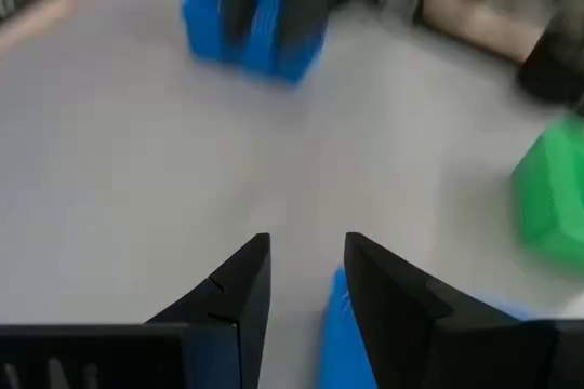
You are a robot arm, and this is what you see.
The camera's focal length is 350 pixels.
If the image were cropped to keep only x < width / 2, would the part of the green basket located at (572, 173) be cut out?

Yes.

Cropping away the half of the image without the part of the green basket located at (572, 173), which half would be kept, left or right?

Right.

